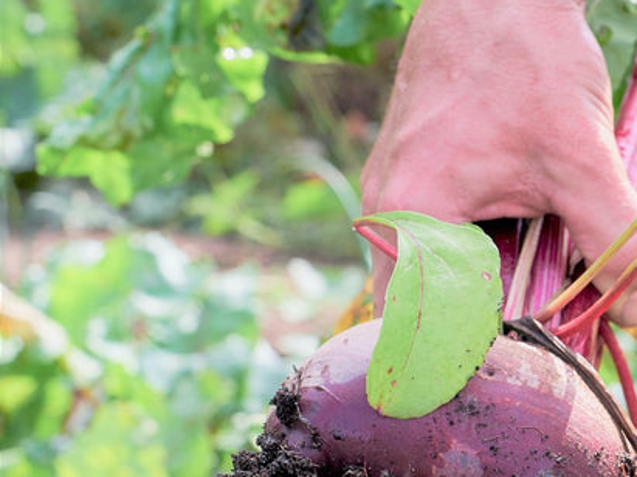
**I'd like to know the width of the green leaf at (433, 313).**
3.7 cm

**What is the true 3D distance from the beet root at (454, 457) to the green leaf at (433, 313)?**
5.5 cm

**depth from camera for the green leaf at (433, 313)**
47.0 cm

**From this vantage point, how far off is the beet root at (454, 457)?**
49.6 cm

